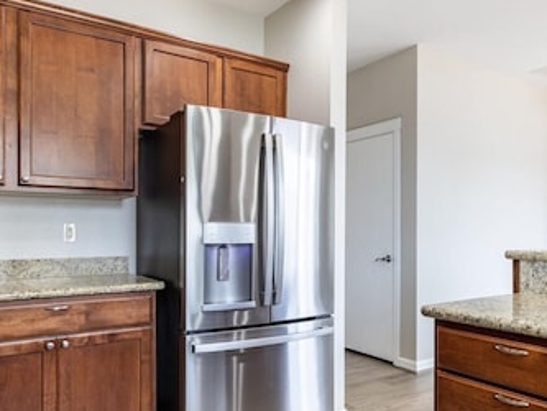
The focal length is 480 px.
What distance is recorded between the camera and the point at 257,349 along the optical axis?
8.08 feet

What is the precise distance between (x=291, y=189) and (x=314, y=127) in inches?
15.3

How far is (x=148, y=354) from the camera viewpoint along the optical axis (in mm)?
2422

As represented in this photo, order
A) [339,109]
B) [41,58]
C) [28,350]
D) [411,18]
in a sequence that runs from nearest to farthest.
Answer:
[28,350]
[41,58]
[339,109]
[411,18]

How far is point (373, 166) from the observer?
4.52 m

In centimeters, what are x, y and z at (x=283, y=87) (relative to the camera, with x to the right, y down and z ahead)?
(7, -80, 335)

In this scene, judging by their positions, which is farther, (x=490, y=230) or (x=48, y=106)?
(x=490, y=230)

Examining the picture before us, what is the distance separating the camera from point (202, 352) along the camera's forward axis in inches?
91.6

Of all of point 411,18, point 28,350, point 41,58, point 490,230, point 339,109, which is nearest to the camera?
point 28,350

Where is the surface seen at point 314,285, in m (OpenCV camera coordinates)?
(0.24, 0.46, 2.68)

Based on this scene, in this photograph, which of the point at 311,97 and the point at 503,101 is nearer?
the point at 311,97

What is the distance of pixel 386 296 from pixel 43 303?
300 cm

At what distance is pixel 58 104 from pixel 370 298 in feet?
10.3

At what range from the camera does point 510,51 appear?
4.36 meters

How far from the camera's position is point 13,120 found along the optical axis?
2423 millimetres

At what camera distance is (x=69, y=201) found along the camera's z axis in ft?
9.35

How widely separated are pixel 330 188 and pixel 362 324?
223 cm

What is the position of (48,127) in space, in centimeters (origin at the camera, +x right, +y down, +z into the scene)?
(-114, -39, 251)

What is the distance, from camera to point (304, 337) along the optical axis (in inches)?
103

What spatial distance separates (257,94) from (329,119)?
1.83 ft

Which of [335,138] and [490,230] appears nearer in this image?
[335,138]

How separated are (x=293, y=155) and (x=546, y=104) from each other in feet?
13.4

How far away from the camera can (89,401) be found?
2256 mm
